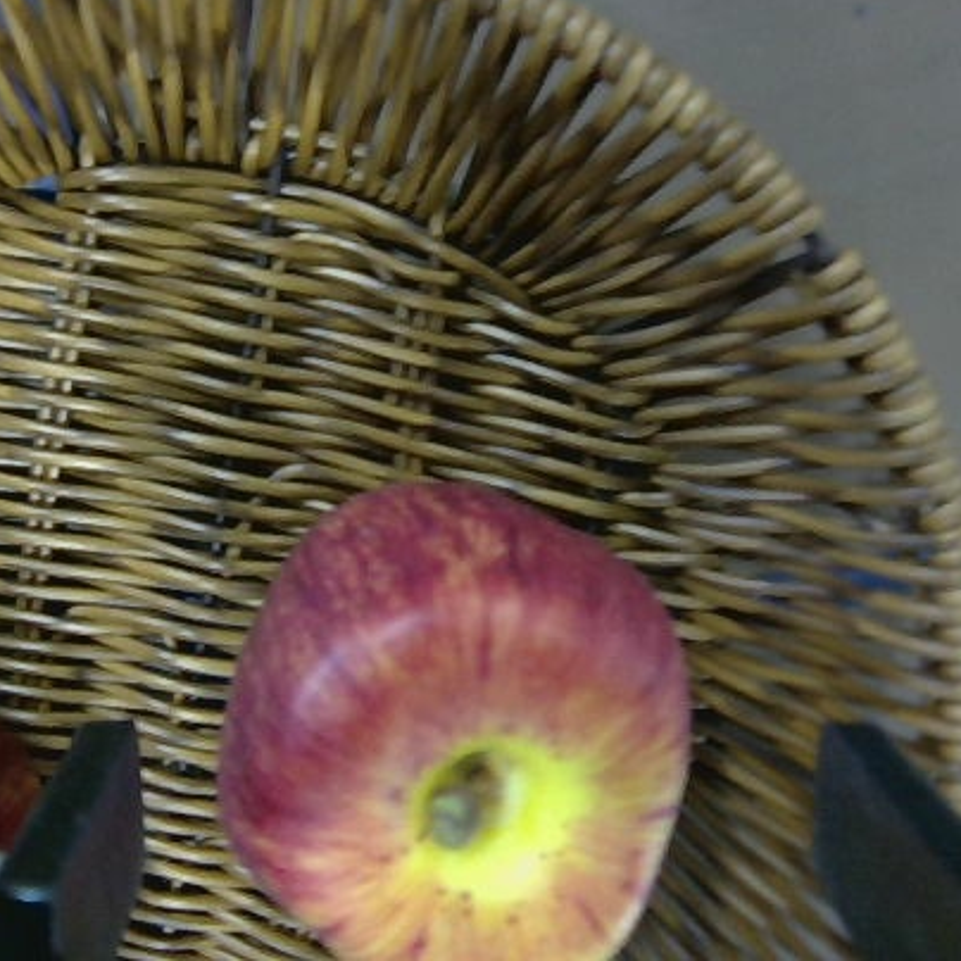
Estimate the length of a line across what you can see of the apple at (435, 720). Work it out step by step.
Physical size ≈ 6.9 cm
Edges: (227, 720), (691, 720)
Apparent size = 691 - 227 = 464 px
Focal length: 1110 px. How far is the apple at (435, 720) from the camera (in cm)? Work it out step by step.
Depth = focal length · physical size / apparent size = 1110 · 6.9 / 464 = 16.5 cm
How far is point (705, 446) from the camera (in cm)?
20.0
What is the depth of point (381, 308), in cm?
20.5
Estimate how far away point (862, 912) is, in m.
0.124
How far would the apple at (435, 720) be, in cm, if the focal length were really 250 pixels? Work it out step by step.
Depth = focal length · physical size / apparent size = 250 · 6.9 / 464 = 3.7 cm
